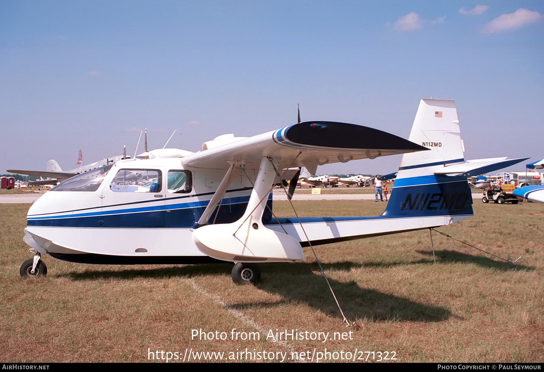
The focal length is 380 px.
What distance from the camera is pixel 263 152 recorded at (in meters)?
5.02

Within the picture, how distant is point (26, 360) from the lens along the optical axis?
142 inches

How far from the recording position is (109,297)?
547cm

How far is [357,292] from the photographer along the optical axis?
232 inches

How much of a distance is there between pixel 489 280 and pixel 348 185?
63.9 m

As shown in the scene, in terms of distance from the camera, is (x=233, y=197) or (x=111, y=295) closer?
(x=111, y=295)

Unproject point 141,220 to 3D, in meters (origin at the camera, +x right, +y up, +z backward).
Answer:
(-2.24, -0.59, -6.43)

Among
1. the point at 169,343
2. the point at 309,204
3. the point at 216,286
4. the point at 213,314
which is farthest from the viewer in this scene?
the point at 309,204

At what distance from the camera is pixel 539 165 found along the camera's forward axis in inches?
225

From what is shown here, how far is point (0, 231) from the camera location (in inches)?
463

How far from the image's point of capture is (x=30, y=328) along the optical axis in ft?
14.2

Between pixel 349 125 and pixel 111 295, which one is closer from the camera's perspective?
pixel 349 125

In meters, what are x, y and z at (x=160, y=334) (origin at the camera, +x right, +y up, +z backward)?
(-1.28, -1.69, -4.28)

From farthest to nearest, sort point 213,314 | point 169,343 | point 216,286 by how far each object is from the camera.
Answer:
point 216,286 → point 213,314 → point 169,343

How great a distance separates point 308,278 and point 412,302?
1.92 m

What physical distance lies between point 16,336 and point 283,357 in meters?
2.93

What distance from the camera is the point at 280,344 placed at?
13.4ft

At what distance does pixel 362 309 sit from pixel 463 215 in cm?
397

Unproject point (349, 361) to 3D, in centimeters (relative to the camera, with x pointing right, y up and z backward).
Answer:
(78, -176, -376)

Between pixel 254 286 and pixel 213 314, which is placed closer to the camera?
pixel 213 314

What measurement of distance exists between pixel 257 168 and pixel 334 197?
2812 cm

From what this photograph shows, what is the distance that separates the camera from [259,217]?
17.1 ft

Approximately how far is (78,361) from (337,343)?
2.65m
